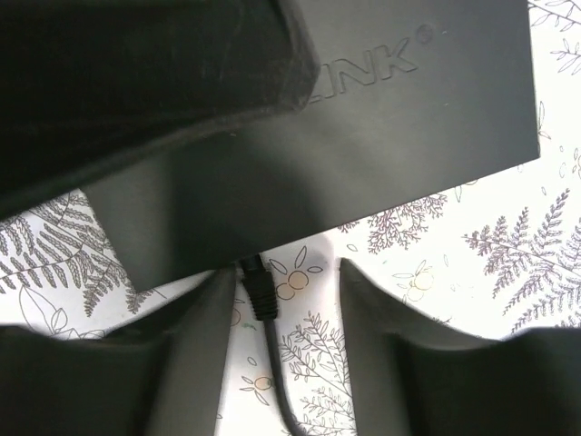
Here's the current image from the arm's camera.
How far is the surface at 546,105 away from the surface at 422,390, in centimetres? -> Approx. 15.1cm.
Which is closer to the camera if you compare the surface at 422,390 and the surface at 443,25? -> The surface at 422,390.
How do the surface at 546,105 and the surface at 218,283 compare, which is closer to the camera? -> The surface at 218,283.
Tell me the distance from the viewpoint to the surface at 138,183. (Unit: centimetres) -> Approx. 11.3cm.
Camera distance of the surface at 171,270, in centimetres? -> Approx. 12.7cm.
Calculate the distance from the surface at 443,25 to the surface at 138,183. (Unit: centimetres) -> Approx. 10.8cm.
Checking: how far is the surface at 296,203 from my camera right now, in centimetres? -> Approx. 12.2cm.
